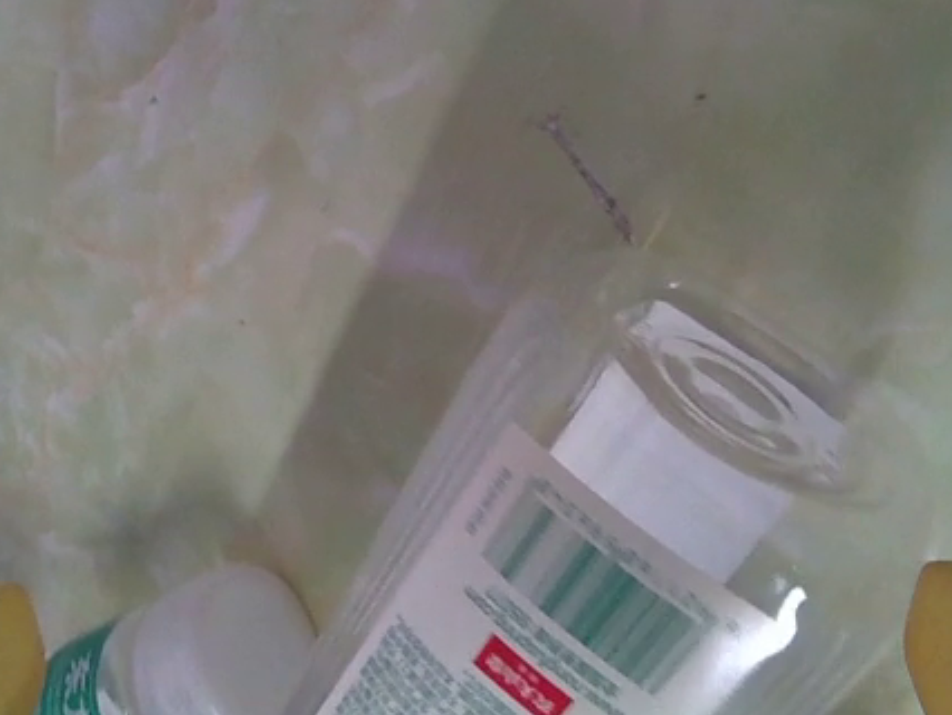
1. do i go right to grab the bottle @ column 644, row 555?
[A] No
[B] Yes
B
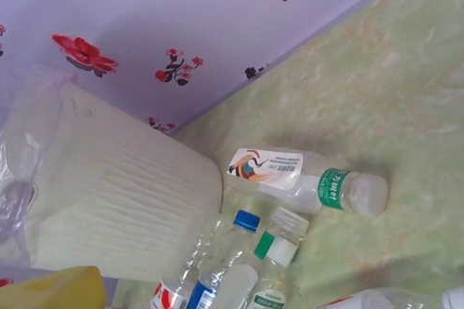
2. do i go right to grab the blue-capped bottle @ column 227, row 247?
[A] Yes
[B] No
B
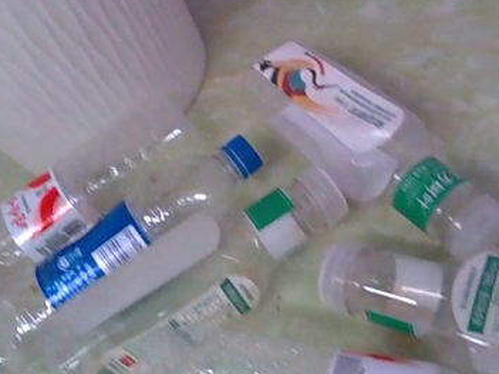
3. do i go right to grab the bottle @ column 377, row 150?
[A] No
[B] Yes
B
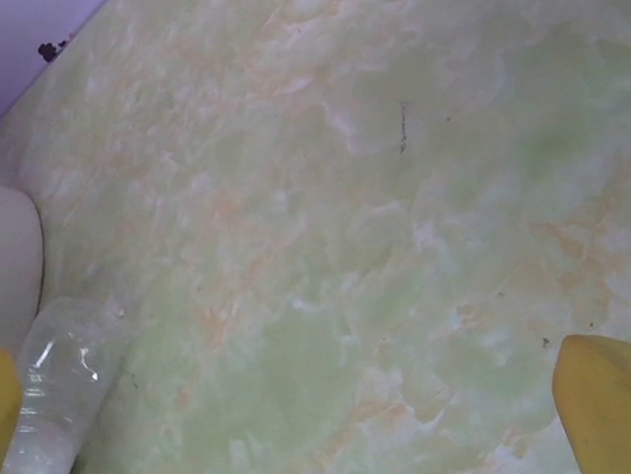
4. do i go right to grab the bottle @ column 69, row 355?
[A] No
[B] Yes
A
